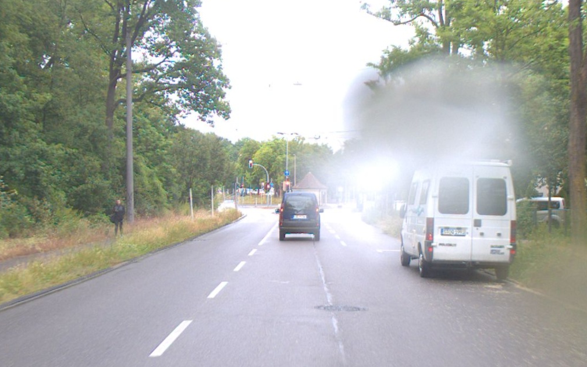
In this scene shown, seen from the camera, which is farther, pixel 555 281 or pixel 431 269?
pixel 431 269

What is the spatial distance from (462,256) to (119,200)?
37.9 meters

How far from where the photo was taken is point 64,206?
42.0 meters

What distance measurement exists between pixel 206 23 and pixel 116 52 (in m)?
5.94

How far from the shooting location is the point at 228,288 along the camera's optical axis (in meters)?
16.9

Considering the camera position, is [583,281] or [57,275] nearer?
[583,281]

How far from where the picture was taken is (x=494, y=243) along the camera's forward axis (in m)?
19.8

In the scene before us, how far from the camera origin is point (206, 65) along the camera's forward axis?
190 ft

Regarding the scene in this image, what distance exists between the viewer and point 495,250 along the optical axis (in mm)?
19807

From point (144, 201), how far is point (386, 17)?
105 feet

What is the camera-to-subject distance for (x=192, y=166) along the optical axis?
151 ft

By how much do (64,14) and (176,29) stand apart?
242 inches

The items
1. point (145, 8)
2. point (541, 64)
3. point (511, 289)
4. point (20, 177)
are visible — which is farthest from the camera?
point (145, 8)

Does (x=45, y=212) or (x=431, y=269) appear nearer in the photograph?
(x=431, y=269)

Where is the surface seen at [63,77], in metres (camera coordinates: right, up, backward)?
(-12.37, 5.44, -51.11)

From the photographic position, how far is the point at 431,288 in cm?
1749

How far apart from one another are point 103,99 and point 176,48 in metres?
9.12

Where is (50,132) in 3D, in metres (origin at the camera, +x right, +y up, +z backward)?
(-12.94, 2.60, -50.62)

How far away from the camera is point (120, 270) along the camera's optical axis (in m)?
22.3

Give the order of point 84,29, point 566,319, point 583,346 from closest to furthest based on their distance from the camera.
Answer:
point 583,346 → point 566,319 → point 84,29

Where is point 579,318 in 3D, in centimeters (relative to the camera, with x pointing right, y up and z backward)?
(412, -185, -1340)

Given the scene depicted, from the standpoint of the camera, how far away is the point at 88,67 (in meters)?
60.9

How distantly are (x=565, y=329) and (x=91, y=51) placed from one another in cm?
4922
